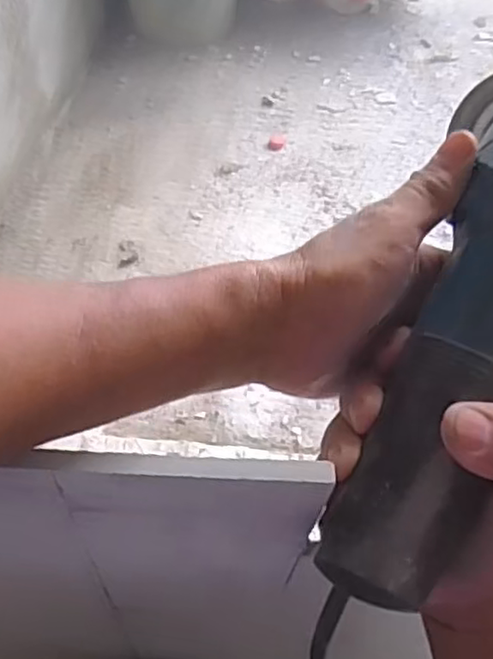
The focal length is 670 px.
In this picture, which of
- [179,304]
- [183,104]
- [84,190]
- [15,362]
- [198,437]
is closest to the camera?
[15,362]

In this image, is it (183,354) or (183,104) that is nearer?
(183,354)

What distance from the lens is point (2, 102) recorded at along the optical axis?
3.546ft

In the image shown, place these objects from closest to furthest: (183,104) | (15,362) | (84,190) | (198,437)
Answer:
(15,362), (198,437), (84,190), (183,104)

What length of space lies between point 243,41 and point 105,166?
0.490 m

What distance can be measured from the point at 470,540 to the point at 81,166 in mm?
1123

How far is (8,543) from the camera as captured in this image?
25.42 inches

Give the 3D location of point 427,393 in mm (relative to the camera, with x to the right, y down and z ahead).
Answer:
(72, 25, 273)

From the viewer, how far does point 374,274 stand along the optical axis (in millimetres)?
275

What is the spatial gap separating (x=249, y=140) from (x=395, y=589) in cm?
115.6

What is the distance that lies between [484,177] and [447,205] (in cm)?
1.9

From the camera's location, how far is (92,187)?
1.221m

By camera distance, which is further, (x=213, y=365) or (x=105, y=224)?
(x=105, y=224)

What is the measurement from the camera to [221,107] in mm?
1370

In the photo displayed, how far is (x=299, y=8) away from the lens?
5.240ft

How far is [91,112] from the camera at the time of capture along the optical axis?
1332mm

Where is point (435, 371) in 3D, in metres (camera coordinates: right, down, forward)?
(0.076, 0.017, 0.274)

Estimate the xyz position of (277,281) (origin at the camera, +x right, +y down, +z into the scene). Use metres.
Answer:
(0.012, -0.020, 0.274)

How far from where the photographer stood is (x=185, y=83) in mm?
1409

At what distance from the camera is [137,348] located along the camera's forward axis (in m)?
0.248

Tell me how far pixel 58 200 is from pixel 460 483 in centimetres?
106.2

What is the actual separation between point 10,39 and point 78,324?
39.75 inches
